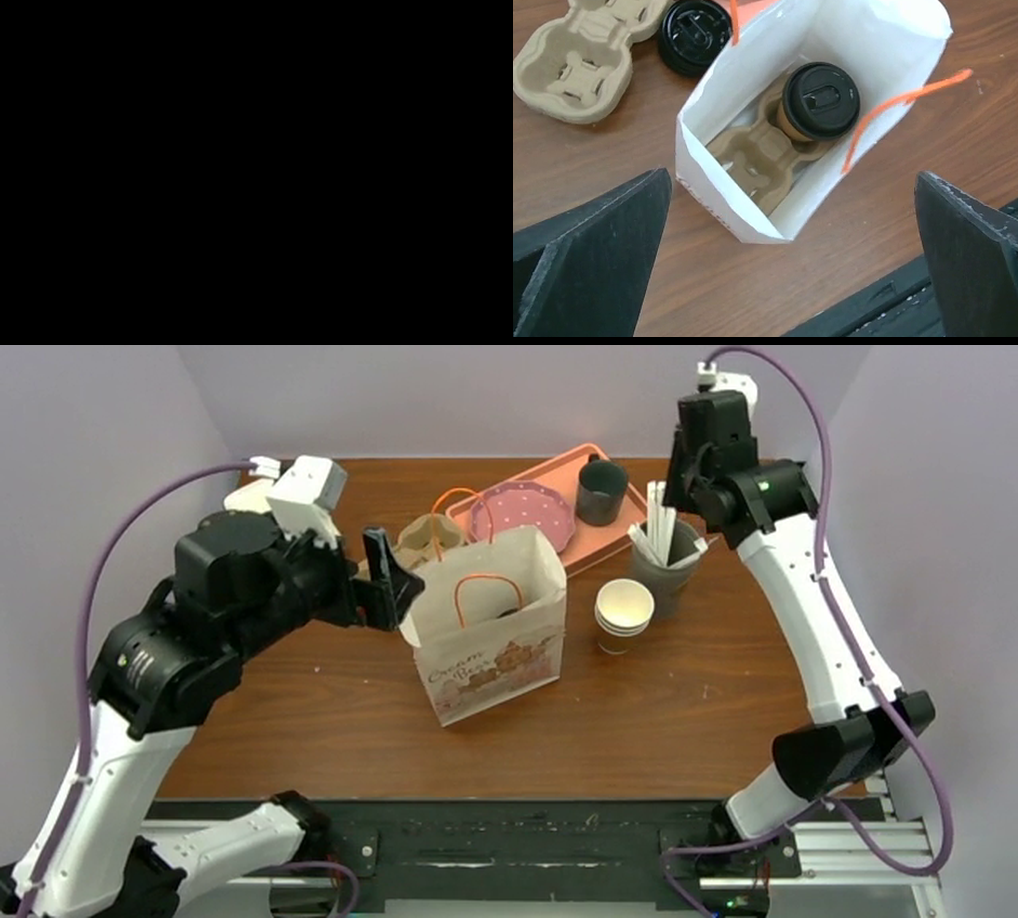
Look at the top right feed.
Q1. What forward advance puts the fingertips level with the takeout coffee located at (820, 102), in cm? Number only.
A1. 22.5

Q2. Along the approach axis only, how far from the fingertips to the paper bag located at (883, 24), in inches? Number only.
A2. 9.2

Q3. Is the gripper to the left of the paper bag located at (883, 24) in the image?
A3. Yep

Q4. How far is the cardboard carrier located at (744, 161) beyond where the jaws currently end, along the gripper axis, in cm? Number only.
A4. 22.5

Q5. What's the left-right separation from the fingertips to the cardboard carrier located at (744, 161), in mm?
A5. left: 77

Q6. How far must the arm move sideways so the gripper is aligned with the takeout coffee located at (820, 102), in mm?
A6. right: 17

